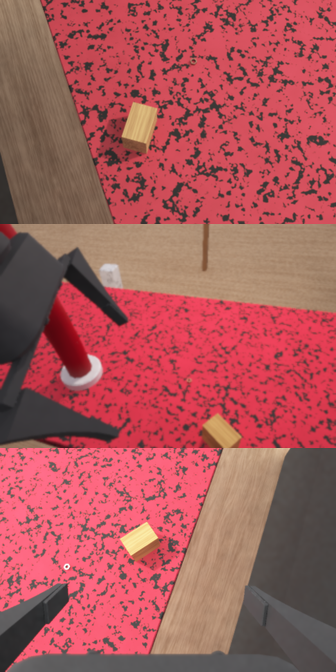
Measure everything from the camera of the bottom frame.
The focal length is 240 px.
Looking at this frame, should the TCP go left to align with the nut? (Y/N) Y
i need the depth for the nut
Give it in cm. 45 centimetres
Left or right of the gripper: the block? left
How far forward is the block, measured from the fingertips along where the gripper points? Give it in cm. 27 centimetres
